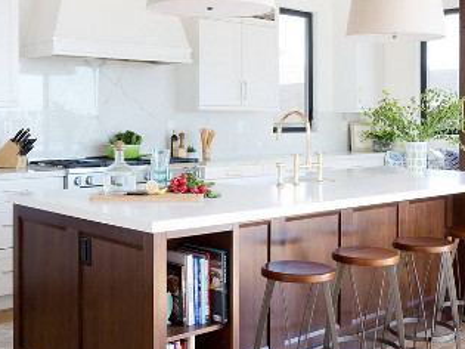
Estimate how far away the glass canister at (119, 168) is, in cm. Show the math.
Opposite edges: (120, 140), (120, 194)
True size: about 24.5 cm
Size in pixels = 194 - 140 = 54 px
Focal length: about 700 px
Depth = focal length * true size / size in pixels = 700 * 24.5 / 54 = 317.6 cm
